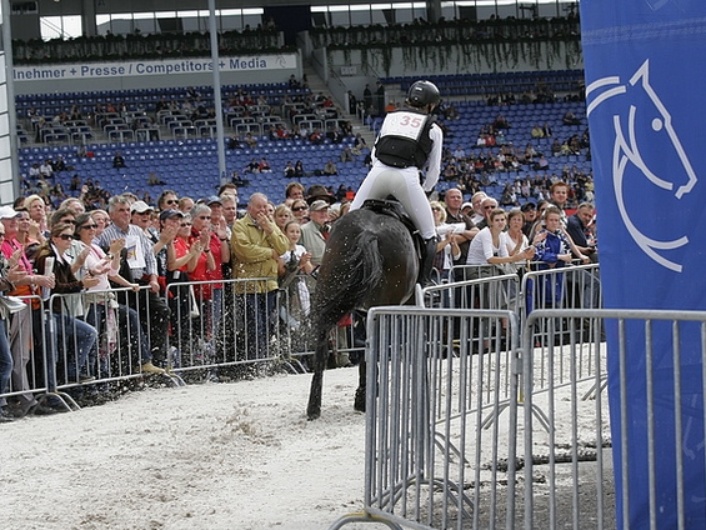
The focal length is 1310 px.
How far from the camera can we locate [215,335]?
13415mm

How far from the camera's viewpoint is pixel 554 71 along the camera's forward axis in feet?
171

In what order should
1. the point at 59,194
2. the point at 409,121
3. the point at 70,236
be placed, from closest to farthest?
the point at 409,121, the point at 70,236, the point at 59,194

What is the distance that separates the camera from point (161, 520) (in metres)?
6.84

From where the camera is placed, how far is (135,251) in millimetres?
12729

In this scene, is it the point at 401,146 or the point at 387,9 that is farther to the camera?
the point at 387,9

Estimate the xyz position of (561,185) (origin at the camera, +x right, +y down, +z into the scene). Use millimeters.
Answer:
(2621, -997, 16471)

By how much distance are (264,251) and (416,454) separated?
781 centimetres

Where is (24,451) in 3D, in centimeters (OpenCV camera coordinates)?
(-228, 129, 913)

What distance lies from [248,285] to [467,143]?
3274 cm

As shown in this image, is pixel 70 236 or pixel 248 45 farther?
pixel 248 45

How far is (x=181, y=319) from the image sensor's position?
13130 millimetres

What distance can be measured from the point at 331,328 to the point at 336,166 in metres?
32.0

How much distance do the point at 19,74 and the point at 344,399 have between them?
3848 centimetres

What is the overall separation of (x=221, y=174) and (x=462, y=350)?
30.6 metres

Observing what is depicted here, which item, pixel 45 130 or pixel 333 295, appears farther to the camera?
pixel 45 130

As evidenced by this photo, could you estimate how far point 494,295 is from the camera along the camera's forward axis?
12321 millimetres

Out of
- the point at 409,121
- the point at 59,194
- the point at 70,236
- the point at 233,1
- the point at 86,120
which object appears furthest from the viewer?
the point at 233,1

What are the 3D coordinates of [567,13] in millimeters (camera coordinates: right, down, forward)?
(9192, -10768, 56097)

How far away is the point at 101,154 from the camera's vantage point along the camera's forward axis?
4179cm

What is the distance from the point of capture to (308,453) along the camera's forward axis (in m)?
8.80

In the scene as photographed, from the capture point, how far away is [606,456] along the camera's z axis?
8.47m

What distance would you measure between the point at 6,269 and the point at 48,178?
94.7 feet
